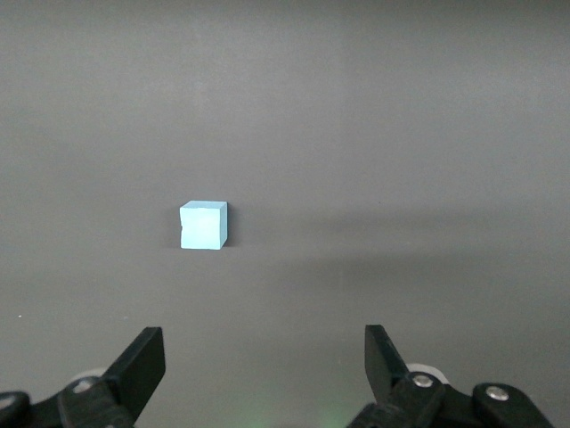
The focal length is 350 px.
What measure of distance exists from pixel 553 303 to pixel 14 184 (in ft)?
2.996

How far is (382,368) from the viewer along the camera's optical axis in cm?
12.2

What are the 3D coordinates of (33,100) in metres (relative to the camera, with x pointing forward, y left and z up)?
(0.516, 0.384, 0.177)

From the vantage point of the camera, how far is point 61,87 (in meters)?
0.511

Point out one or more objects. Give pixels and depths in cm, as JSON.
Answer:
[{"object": "blue block", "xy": [202, 225], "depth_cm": 49.9}]

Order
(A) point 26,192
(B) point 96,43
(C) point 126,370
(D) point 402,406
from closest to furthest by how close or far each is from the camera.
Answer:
1. (D) point 402,406
2. (C) point 126,370
3. (B) point 96,43
4. (A) point 26,192

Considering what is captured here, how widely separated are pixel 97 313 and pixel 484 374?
70.0 centimetres

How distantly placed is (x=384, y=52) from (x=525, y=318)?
503 mm

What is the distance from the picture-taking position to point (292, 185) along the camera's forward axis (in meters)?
0.542

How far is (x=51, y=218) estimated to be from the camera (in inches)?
22.08

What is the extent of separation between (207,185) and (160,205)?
0.085 m

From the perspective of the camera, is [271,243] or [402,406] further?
[271,243]

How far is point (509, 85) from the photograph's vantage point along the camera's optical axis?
501mm

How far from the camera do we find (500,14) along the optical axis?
0.479 meters

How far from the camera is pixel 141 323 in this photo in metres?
0.604

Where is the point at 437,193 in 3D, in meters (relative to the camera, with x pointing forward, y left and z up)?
(0.540, -0.236, 0.038)

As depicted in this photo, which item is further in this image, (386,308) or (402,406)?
(386,308)

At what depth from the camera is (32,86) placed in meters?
0.511
